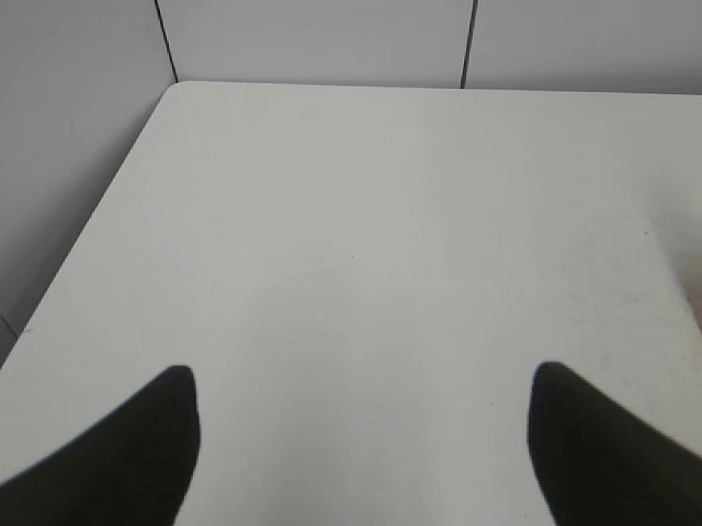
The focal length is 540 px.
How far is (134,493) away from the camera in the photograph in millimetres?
87

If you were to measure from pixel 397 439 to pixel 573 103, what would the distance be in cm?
49.9

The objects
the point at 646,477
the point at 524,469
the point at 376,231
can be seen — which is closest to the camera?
the point at 646,477

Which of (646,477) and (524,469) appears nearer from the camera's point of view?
(646,477)

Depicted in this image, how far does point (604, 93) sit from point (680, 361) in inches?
15.76

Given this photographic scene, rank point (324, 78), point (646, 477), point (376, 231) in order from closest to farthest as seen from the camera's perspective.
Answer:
point (646, 477), point (376, 231), point (324, 78)

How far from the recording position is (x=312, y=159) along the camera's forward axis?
60.3cm

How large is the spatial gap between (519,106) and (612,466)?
2.128 feet

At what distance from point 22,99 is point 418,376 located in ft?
1.38

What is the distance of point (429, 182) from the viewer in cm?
57.3

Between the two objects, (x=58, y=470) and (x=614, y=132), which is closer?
(x=58, y=470)

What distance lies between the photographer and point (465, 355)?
0.42 metres

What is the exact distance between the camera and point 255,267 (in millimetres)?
487

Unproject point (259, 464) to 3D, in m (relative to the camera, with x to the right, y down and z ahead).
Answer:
(-0.061, 0.146, 0.362)

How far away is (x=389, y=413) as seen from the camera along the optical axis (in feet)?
1.27

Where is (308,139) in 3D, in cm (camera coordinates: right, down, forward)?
(-4.9, -12.3, 63.1)

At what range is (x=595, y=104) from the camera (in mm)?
675

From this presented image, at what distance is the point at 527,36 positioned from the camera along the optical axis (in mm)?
674

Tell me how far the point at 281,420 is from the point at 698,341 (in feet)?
1.09

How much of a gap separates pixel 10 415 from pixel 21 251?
0.18 m

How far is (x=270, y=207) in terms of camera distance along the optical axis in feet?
1.79

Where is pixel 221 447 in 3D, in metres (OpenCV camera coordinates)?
(-0.089, 0.138, 0.370)
